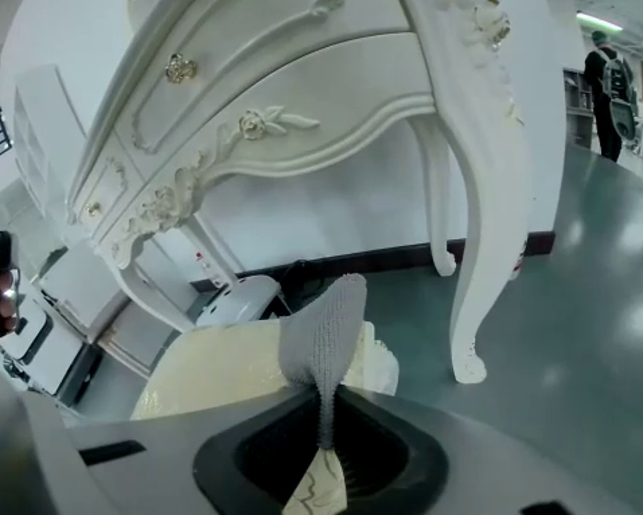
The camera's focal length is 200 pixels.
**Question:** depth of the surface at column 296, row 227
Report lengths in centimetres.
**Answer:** approximately 78.3 centimetres

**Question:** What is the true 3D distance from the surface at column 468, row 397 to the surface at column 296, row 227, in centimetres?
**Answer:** approximately 76.2 centimetres

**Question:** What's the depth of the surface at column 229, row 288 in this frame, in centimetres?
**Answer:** approximately 63.7 centimetres

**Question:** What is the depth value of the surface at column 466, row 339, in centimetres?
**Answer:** approximately 30.1 centimetres

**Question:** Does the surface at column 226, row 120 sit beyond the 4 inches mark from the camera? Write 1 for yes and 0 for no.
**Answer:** 1

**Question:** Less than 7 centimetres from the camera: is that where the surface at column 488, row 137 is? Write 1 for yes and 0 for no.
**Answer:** 0

